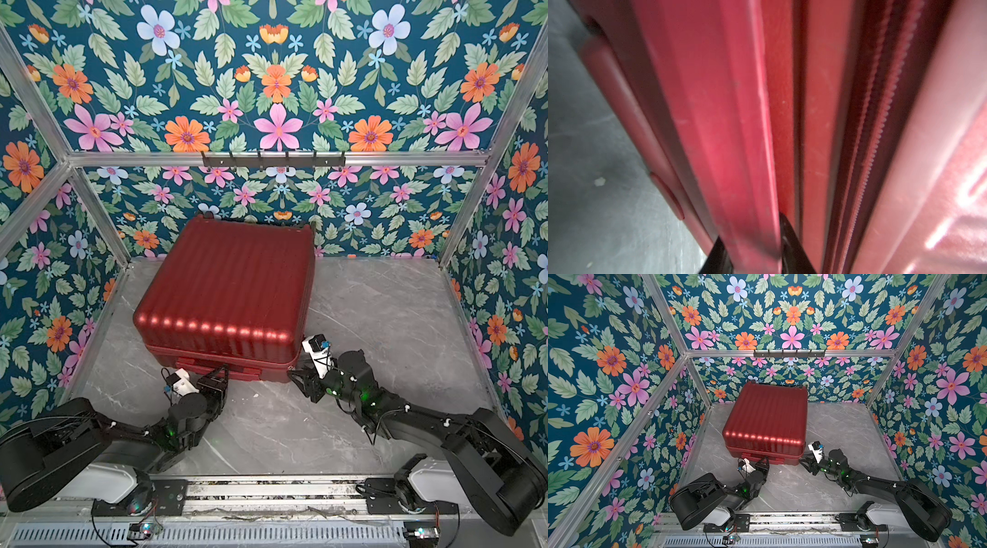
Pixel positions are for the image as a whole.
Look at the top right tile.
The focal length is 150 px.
Input: Please tell me the depth of point column 634, row 153 as seen from the camera. Roughly is fine. Answer in a sentence.
Output: The camera depth at point column 634, row 153 is 4 inches.
Input: Is the distance from the camera to point column 603, row 254 smaller than the distance from the camera to point column 643, row 257? Reply YES or NO.
Output: YES
Input: Of point column 633, row 171 and point column 671, row 230, which is a longer way from the camera? Answer in a sentence.
Output: Looking at point column 633, row 171 and point column 671, row 230, the one further back is point column 671, row 230.
